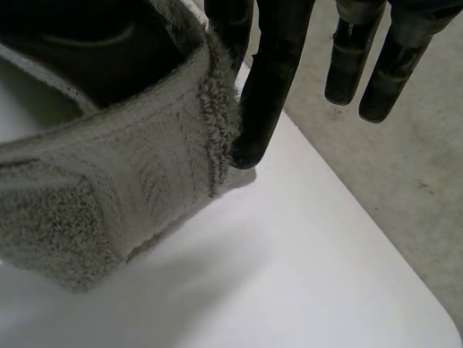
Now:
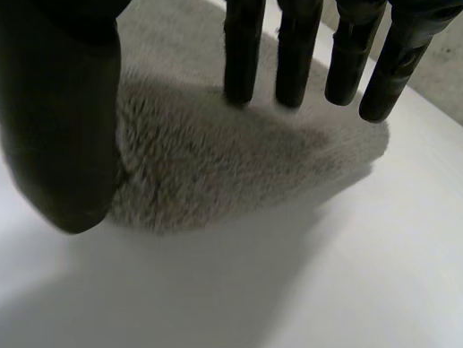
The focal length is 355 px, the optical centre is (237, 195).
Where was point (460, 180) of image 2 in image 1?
[314, 228]
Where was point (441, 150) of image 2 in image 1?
[307, 198]
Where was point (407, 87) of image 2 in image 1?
[301, 135]
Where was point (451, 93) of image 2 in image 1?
[335, 149]
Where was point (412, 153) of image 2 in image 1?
[276, 198]
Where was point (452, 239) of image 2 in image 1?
[283, 280]
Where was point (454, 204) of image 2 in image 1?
[298, 249]
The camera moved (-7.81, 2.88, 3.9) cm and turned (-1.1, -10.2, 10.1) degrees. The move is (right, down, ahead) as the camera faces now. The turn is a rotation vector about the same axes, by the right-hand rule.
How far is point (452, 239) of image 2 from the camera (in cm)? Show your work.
Same point in image 1: (283, 280)
Lens distortion: small
With the camera's turn undone = (283, 280) rotated by (1.1, 10.2, -10.1) degrees = (363, 261)
Shift in x = 363 - 452 = -89 px
Pixels from centre = 363 - 237 = 126 px
Depth = (focal length * move right - pixels from centre * move ahead) / shift = (355 * (-7.81) - 126 * 3.9) / (-89) = (-2772.55 - 491.4) / (-89) = -3263.95 / (-89) = 36.7 cm
